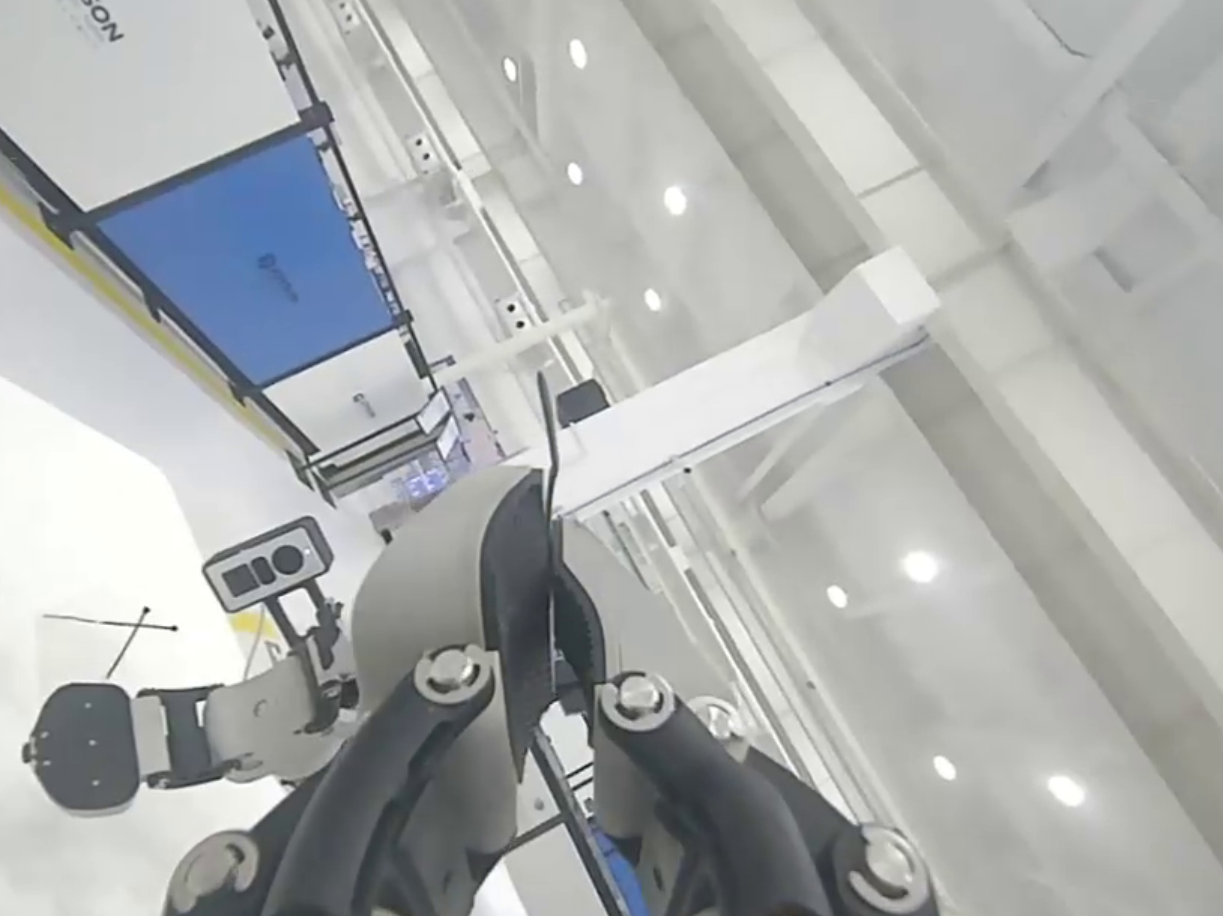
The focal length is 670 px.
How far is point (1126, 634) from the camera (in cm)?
348.9
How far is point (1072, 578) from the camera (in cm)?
365.5
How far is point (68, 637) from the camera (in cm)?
52.0
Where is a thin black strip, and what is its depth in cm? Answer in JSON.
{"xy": [307, 120], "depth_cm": 231.9}
